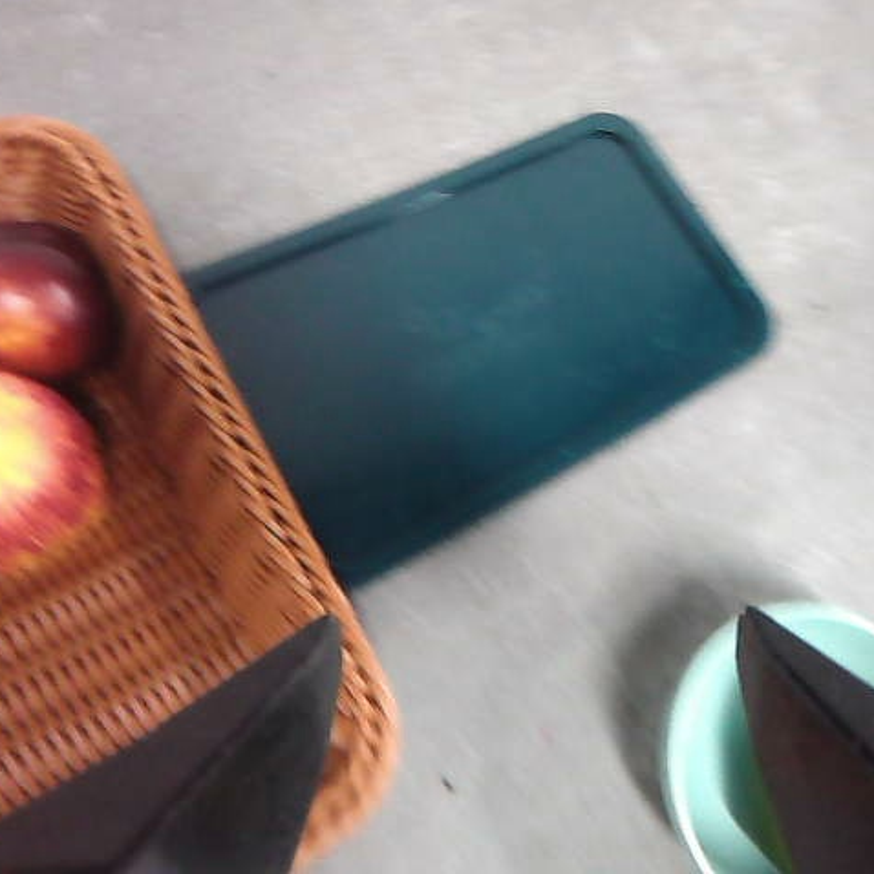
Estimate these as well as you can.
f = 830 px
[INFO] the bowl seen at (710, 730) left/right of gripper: right
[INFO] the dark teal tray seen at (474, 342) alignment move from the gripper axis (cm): left by 3.4 / down by 2.6
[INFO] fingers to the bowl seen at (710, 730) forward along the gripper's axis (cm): 18.6
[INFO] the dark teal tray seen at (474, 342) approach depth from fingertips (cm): 28.2
